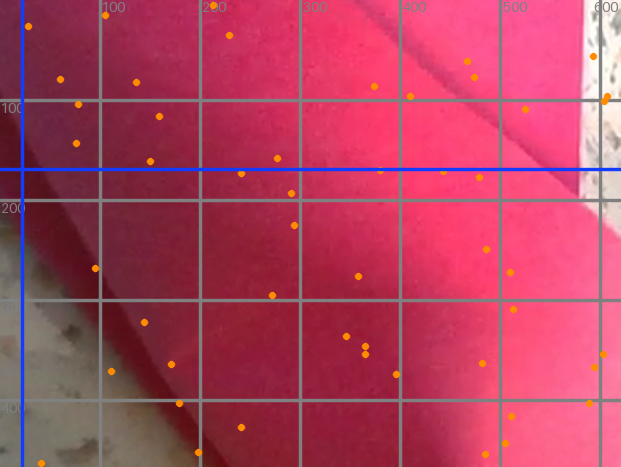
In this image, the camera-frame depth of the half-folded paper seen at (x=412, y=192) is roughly 77 mm.
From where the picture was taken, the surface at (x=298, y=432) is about 79 mm away.
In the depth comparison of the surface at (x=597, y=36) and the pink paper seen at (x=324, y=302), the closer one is the pink paper seen at (x=324, y=302).
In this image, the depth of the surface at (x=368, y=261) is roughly 76 mm.
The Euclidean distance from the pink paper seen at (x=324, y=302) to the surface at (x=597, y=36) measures 59 mm.
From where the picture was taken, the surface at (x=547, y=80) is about 100 mm away.
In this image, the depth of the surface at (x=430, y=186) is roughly 78 mm.
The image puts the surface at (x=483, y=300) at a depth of 82 mm.
